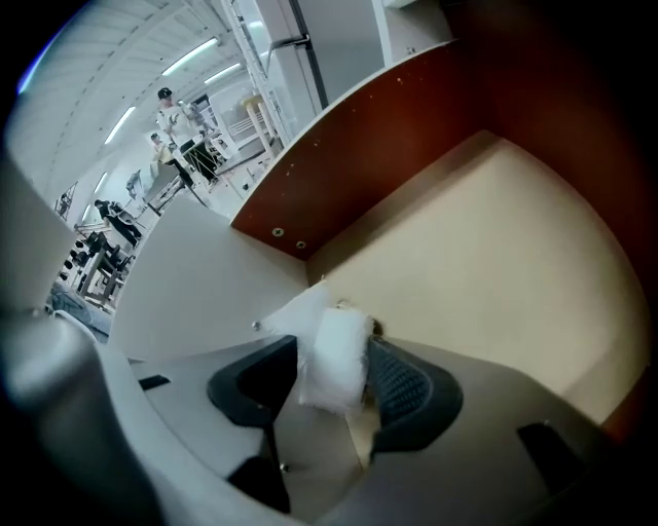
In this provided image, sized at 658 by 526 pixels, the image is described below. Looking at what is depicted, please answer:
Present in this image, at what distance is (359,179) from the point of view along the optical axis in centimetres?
13.0

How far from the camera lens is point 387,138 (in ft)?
0.342

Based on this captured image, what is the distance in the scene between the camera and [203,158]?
6.148 ft

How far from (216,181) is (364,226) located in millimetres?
2871

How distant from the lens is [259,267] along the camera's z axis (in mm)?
139

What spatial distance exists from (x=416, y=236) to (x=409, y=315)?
0.221 feet

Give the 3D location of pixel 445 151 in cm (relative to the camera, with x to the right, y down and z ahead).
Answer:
(11.3, -11.2, 11.7)

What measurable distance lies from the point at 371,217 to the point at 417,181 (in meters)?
0.060

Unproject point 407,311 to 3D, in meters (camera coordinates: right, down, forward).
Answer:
(0.060, 0.039, 0.116)

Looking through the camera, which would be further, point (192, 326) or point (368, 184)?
point (368, 184)

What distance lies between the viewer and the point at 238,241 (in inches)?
5.20

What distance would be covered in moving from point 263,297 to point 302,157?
0.118 m

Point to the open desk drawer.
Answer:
(494, 258)

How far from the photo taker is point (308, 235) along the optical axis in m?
0.168

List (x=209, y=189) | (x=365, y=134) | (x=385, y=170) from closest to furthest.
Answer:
(x=365, y=134) < (x=385, y=170) < (x=209, y=189)

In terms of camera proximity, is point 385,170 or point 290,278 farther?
point 290,278

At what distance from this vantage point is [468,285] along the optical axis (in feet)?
0.306

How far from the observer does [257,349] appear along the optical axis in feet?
0.227
